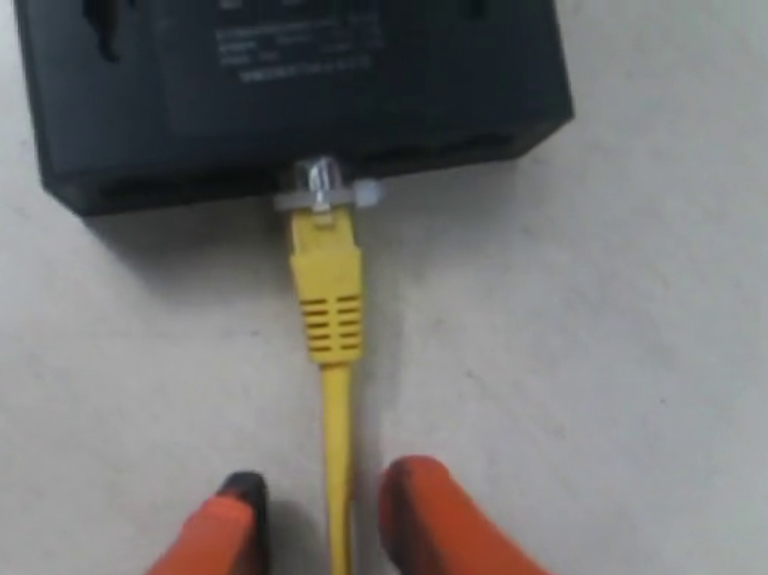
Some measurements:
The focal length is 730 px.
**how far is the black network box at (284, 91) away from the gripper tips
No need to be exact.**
0.07m

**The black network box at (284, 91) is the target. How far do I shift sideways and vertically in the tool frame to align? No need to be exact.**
left: 0.01m, then up: 0.07m

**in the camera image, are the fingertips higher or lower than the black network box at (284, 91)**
lower

